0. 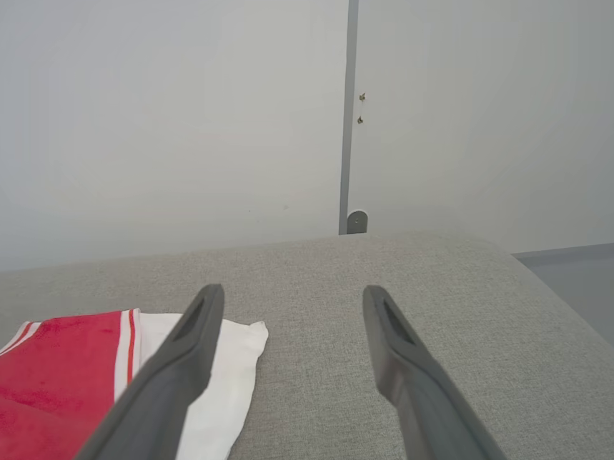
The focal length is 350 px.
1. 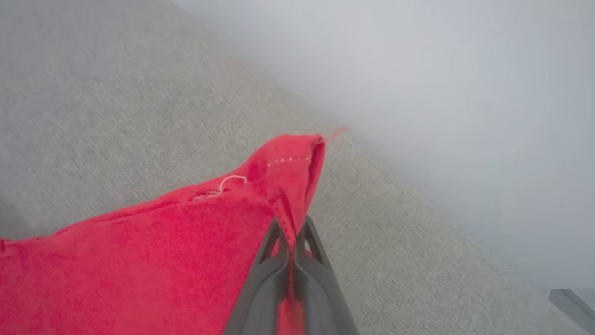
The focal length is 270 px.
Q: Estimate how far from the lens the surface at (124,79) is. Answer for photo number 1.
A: 28.6 centimetres
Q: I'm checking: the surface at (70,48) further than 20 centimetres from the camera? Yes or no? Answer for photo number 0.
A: yes
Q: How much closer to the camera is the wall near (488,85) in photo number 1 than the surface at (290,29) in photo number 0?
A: 18.4 centimetres
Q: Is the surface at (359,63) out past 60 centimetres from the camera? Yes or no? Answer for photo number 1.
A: no
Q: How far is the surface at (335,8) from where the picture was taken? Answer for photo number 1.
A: 34.7 centimetres
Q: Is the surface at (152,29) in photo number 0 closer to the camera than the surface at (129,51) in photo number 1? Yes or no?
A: no
